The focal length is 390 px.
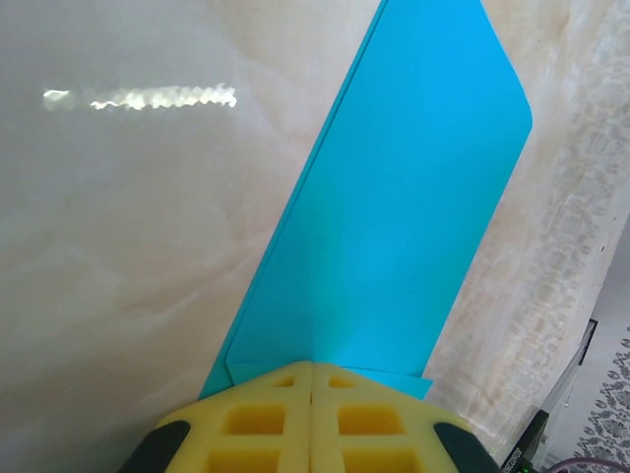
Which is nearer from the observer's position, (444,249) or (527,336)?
(444,249)

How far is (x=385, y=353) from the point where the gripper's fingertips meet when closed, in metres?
0.03

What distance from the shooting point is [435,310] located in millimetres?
136

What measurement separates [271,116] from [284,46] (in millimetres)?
11

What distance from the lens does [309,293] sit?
0.08 meters

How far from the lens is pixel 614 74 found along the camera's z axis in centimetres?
20.4

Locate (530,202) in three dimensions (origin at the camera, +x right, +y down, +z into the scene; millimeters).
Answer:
(100, -17, 173)

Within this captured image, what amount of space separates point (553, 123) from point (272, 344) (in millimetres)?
154

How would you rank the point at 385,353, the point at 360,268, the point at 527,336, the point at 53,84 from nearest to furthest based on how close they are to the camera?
the point at 53,84 → the point at 360,268 → the point at 385,353 → the point at 527,336

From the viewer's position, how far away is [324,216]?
0.262 ft

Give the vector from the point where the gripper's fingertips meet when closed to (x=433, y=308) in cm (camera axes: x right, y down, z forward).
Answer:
(4.2, -1.0, 4.0)

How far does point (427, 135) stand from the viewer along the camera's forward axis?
9.7 cm

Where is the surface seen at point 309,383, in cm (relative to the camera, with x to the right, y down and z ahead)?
(0.0, 2.9, 7.8)

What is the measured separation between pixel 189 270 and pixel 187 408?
0.03 m

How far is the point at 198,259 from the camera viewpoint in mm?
63

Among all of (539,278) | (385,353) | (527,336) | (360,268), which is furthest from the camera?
(527,336)

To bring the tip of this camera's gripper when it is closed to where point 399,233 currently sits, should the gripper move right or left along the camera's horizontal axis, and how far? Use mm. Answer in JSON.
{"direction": "right", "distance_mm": 23}

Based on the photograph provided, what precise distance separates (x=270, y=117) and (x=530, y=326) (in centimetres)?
26.0

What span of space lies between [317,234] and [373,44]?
0.04 metres

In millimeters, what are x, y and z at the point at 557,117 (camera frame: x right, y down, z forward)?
(105, -52, 162)

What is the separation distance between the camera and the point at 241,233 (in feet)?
0.22

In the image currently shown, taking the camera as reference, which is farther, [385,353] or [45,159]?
[385,353]

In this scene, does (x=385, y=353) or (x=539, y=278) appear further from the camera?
(x=539, y=278)

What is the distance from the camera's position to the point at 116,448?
64mm

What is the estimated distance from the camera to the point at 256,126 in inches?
2.45

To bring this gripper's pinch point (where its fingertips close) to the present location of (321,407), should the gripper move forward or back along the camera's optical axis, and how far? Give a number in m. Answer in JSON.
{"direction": "back", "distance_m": 0.024}
